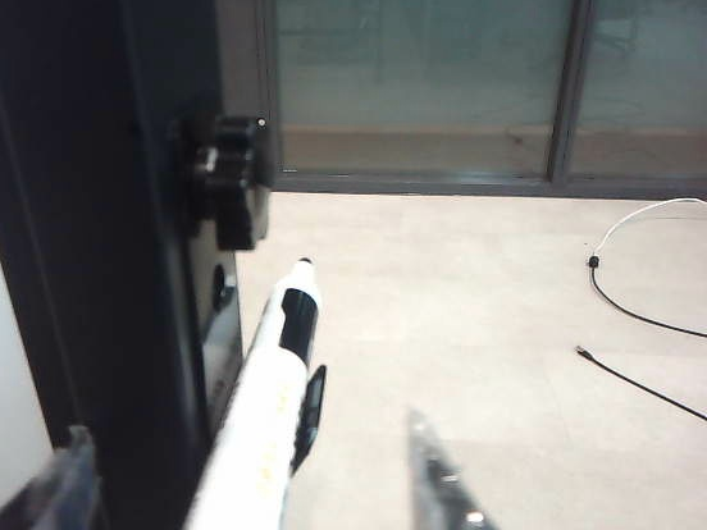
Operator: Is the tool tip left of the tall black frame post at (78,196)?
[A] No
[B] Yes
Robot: A
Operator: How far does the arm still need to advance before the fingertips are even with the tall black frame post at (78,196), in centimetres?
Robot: 0.8 centimetres
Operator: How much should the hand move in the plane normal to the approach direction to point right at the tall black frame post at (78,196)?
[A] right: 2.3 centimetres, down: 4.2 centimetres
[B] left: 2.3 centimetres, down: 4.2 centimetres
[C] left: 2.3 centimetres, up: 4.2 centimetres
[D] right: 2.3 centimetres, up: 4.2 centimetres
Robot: C
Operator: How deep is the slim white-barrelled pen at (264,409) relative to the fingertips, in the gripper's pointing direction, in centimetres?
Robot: 1.3 centimetres
